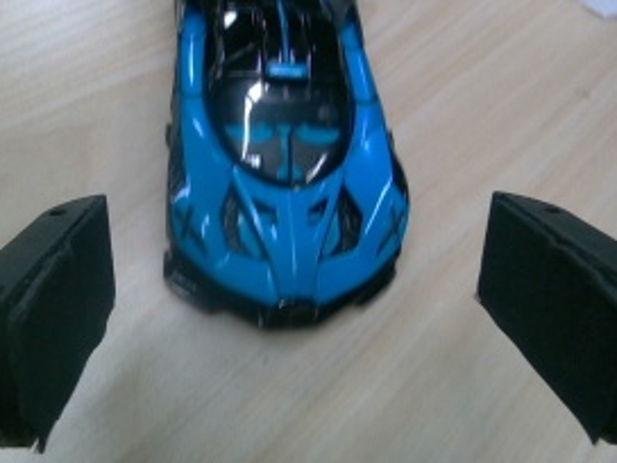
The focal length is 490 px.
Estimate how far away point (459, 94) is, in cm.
19.4
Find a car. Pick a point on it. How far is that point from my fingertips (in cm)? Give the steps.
Where the fingertips would meet: at (291, 223), depth ≈ 11.4 cm
Car: at (286, 191), depth ≈ 13.3 cm
Forward = object depth − fingertip depth = 13.3 − 11.4 = 1.9 cm
Right of the fingertips ≈ 0.0 cm
Down from the fingertips ≈ -0.7 cm
Distance = √(forward² + right² + down²) = √(1.9² + 0.0² + (-0.7)²) = 2.0 cm
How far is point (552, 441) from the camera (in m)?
0.13
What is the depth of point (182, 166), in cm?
13.5
